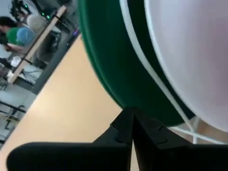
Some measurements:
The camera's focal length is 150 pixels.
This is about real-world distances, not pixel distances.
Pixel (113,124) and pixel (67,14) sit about 246 centimetres from each other.
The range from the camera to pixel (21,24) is 217 centimetres.
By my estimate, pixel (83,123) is 46 centimetres from the camera.
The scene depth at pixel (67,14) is 221 centimetres.
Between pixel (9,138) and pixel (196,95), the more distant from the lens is pixel (9,138).
